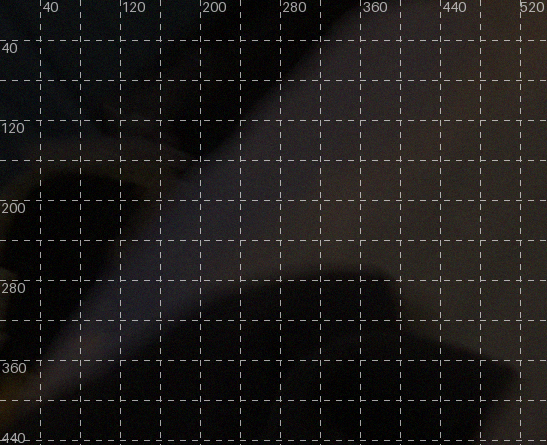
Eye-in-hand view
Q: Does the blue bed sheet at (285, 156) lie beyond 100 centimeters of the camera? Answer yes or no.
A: no
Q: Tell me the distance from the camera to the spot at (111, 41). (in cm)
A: 142.8
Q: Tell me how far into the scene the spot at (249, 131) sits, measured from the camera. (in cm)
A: 50.8
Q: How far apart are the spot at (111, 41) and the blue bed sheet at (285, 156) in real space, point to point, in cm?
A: 118.3
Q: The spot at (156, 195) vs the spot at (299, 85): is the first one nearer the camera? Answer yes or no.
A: no
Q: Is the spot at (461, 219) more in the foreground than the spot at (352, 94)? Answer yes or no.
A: yes
